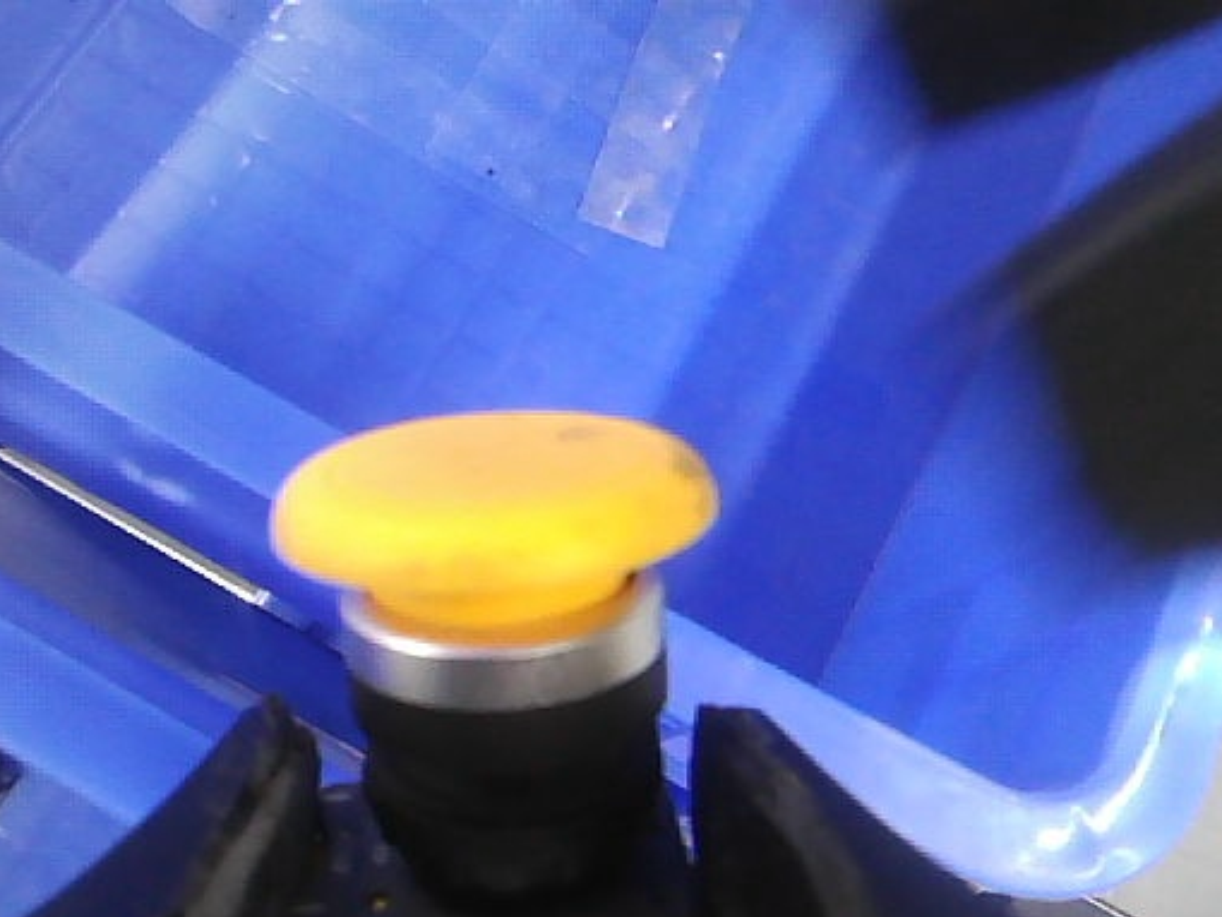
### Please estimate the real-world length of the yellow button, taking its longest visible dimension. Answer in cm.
3 cm.

